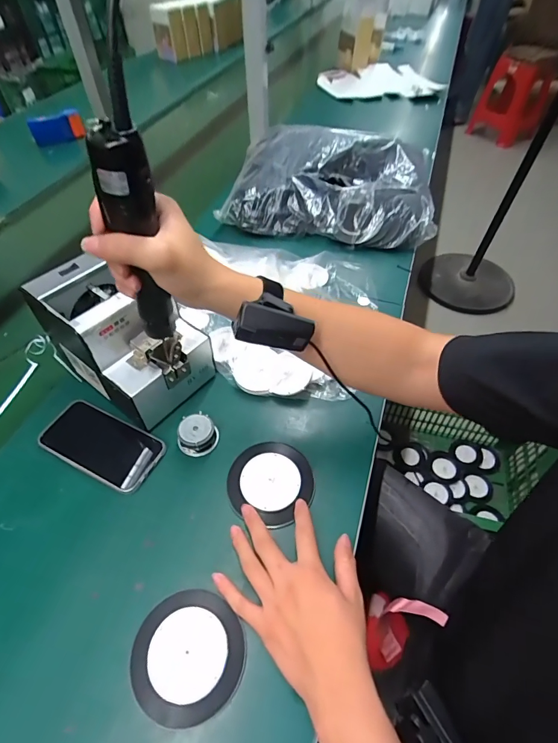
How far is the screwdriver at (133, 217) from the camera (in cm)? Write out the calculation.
Opposite edges: (111, 122), (169, 388)
Real size across the line of sight ≈ 26.0 cm
Size in the image = √((169 − 111)² + (388 − 122)²) = 272 px
Focal length ≈ 390 px
Depth = focal length × real size / size in the image = 390 × 26.0 / 272 = 37.3 cm
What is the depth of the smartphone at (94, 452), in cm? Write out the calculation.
Opposite edges: (54, 420), (150, 471)
Real size across the line of sight ≈ 13.4 cm
Size in the image = √((150 − 54)² + (471 − 420)²) = 109 px
Depth = focal length × real size / size in the image = 390 × 13.4 / 109 = 47.9 cm
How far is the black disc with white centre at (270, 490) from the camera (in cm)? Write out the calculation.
Opposite edges: (226, 485), (314, 485)
Real size across the line of sight ≈ 10.3 cm
Size in the image = 314 − 226 = 88 px
Depth = focal length × real size / size in the image = 390 × 10.3 / 88 = 45.6 cm
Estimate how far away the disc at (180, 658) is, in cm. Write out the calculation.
Opposite edges: (187, 590), (187, 728)
Real size across the line of sight ≈ 12.5 cm
Size in the image = 728 − 590 = 138 px
Depth = focal length × real size / size in the image = 390 × 12.5 / 138 = 35.3 cm
